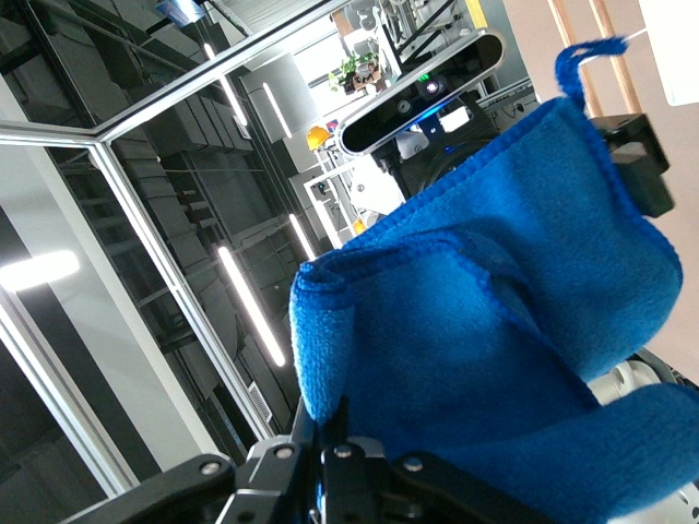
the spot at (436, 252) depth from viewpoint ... 0.16 m
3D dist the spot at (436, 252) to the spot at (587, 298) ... 0.06 m
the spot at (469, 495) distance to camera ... 0.10 m
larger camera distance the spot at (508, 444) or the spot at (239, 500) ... The spot at (508, 444)
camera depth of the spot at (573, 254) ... 0.16 m
